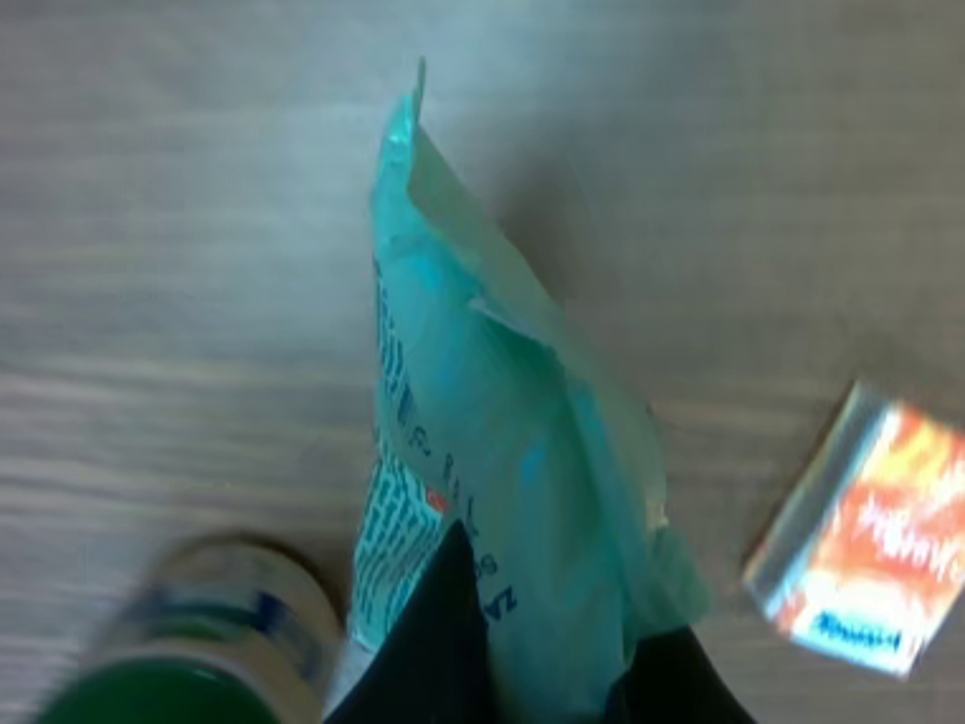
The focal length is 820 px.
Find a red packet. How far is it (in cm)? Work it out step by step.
Position in the image: (905, 494)
Endpoints: (812, 645), (947, 425)
Span in the image = √((947 − 812)² + (645 − 425)²) = 258 px
True span ≈ 7.7 cm
Depth = focal length × true span ÷ span in the image = 820 × 7.7 ÷ 258 = 24.5 cm
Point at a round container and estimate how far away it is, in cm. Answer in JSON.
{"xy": [219, 646], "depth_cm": 19.7}
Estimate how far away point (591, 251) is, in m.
0.25
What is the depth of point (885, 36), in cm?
24.6
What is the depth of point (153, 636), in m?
0.20
